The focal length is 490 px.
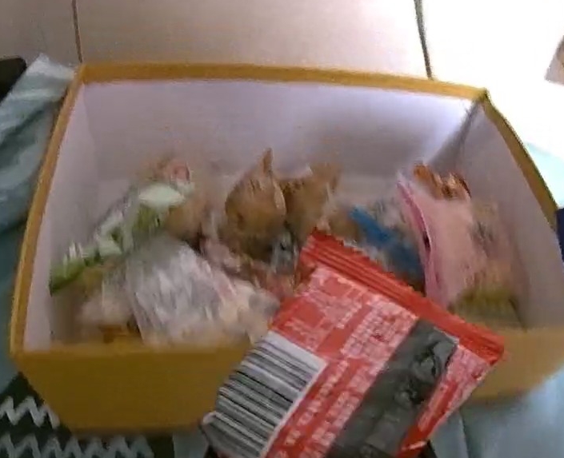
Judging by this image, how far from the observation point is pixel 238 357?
0.682ft

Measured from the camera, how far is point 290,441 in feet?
0.306

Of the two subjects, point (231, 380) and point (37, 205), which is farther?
point (37, 205)

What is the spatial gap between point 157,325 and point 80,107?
7.41 inches

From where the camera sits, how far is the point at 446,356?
110mm

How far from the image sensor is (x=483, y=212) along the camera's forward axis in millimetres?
323

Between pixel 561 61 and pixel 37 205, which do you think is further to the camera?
pixel 561 61

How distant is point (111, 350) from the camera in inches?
7.55

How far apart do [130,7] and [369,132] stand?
0.237 m

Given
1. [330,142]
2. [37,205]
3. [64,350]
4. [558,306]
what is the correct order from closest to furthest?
[64,350]
[37,205]
[558,306]
[330,142]

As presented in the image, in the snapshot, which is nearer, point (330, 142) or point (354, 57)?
point (330, 142)

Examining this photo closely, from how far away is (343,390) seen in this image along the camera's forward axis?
10.0 centimetres

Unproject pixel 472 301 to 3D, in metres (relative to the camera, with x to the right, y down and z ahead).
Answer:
(0.126, 0.046, 0.307)

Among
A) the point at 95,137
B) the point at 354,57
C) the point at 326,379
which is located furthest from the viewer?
the point at 354,57

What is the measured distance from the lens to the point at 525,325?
32.8cm

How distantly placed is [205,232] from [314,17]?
0.754ft

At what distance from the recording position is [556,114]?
1.718 ft

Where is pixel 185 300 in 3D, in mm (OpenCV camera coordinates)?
(-52, 37, 257)

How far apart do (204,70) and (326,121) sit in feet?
0.357

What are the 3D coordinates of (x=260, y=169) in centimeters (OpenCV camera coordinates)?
(-1.6, -4.3, 35.2)

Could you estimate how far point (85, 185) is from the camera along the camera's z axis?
14.02 inches

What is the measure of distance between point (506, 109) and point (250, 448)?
533 millimetres

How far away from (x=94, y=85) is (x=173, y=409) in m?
0.242
